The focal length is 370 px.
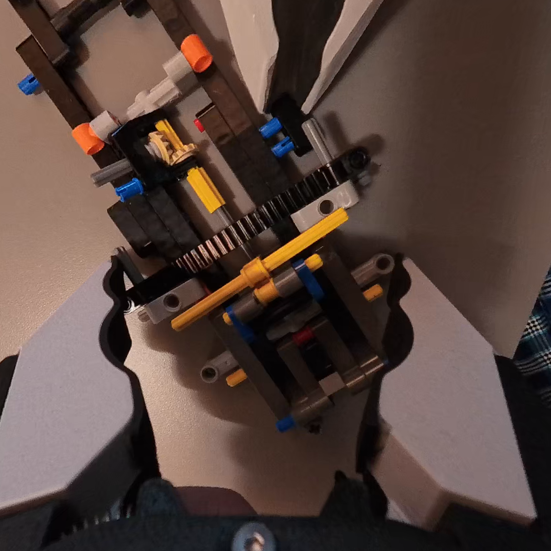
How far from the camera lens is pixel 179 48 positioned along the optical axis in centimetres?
13.3

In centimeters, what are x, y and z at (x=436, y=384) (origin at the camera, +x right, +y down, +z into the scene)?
(3.4, 2.3, 7.9)

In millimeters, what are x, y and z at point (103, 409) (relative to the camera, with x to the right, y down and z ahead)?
(-34, 27, 70)

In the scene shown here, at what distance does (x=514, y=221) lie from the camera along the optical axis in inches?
5.89

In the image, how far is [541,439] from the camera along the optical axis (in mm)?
68

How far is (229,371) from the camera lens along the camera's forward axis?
148 mm

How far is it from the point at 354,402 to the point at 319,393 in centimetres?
2.5

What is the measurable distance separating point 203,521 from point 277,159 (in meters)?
0.119

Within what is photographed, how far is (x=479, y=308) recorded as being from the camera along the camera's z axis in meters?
0.153

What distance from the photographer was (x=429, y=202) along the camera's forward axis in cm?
14.8

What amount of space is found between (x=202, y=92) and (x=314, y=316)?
0.311ft

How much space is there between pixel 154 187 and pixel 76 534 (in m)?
0.110

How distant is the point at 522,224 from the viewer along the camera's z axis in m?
0.150

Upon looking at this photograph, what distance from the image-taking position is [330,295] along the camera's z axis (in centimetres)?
14.1

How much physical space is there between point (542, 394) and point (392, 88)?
0.183 meters

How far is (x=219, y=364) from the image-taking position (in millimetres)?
140

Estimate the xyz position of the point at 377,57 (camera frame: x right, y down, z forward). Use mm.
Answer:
(37, -80, 142)
